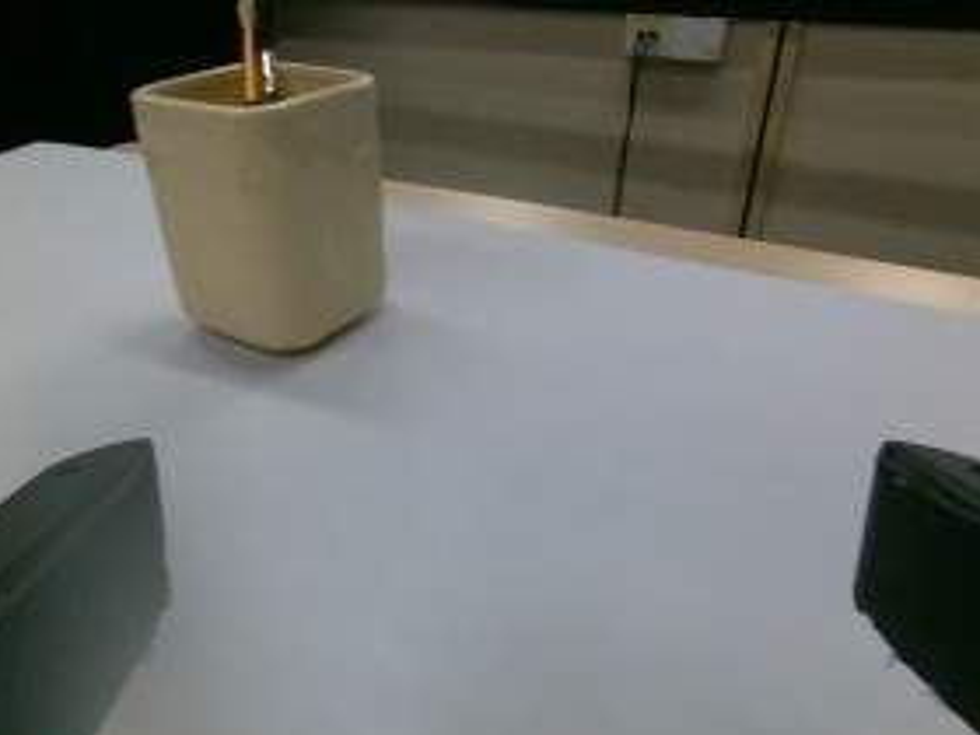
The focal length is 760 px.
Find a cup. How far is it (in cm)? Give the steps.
Pixel: (267, 208)
Endpoints: (255, 107), (270, 352)
Size in pixels = √((270 - 255)² + (352 - 107)²) = 245 px
Actual size ≈ 10.5 cm
Depth = focal length × actual size / size in pixels = 760 × 10.5 / 245 = 32.6 cm
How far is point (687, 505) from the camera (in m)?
0.263
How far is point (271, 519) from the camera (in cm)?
26.2
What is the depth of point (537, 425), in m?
0.303
